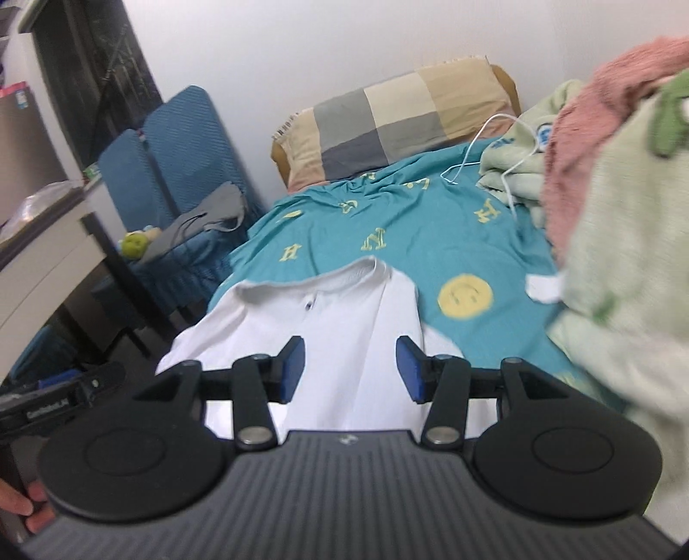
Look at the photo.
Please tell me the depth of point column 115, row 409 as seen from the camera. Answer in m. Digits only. 0.054
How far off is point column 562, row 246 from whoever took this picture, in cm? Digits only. 34.6
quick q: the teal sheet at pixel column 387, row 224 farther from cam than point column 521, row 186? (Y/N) Y
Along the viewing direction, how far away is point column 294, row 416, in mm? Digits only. 276
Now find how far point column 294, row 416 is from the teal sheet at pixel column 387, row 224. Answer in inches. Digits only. 14.6
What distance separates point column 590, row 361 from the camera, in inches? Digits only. 8.2
